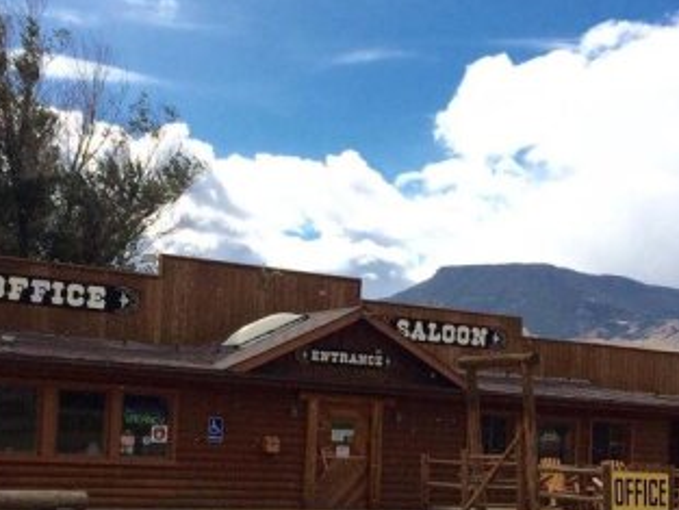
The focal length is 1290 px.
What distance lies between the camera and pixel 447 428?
77.4ft

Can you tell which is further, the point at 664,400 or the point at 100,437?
the point at 664,400

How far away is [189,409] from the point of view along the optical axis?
819 inches

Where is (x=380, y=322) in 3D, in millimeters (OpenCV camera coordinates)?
(710, 1162, 22210)

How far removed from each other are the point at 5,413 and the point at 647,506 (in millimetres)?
9552

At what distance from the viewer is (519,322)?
2605cm

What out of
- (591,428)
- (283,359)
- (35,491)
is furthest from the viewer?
(591,428)

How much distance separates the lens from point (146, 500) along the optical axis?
20.3 m

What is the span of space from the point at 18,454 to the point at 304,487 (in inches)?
198

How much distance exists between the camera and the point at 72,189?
38.1 metres

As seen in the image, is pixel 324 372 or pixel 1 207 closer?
pixel 324 372

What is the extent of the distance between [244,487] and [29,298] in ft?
15.3

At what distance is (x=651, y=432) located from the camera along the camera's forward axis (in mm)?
26799

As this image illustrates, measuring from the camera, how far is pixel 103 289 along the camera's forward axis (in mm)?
21393

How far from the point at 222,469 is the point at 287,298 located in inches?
153

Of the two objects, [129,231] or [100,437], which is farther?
[129,231]

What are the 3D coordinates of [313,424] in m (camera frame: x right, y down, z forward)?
(-0.45, 2.90, 21.97)

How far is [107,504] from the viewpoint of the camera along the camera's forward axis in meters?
20.0

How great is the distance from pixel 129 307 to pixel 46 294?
142 cm

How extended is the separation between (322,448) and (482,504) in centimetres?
366

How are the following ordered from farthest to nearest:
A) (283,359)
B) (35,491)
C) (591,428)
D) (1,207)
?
(1,207)
(591,428)
(283,359)
(35,491)

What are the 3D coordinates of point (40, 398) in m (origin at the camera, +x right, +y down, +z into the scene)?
(-4.57, 2.19, 19.59)

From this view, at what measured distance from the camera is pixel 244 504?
2117cm
